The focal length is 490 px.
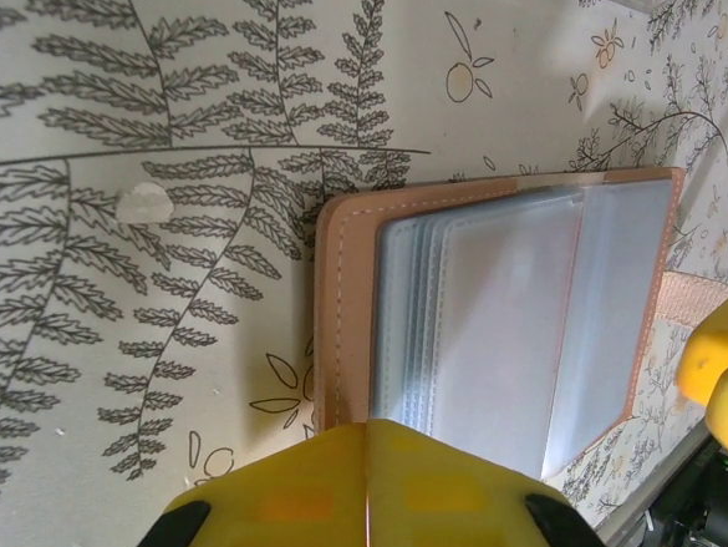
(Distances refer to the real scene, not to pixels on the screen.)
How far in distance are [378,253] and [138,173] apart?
0.041 meters

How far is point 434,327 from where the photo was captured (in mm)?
97

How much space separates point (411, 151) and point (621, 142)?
9.8cm

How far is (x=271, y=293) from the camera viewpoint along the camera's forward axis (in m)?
0.084

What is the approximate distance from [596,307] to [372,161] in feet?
0.316

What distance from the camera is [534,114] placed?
12.1 cm

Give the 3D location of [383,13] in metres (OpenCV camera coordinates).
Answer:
(0.003, -0.045, 0.084)

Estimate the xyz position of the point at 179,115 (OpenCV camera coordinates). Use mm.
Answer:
(-25, -22, 66)

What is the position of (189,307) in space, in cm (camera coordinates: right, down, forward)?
(-2.7, 0.5, 7.4)

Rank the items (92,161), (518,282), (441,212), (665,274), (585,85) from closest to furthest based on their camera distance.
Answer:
(92,161), (441,212), (518,282), (585,85), (665,274)

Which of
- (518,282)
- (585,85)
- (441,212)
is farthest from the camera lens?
(585,85)

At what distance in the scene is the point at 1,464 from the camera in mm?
63

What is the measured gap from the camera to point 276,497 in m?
0.069

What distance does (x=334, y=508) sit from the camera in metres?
0.062

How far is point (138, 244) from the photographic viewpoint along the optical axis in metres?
0.067

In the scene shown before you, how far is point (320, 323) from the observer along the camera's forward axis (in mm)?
86

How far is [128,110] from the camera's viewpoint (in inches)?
2.43

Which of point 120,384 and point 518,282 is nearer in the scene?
point 120,384

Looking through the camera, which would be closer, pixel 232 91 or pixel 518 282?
pixel 232 91

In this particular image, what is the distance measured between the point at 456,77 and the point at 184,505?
90mm

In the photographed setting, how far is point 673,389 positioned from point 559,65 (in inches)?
9.51

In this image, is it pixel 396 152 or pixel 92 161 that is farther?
pixel 396 152

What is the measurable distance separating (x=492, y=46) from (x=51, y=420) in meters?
0.106
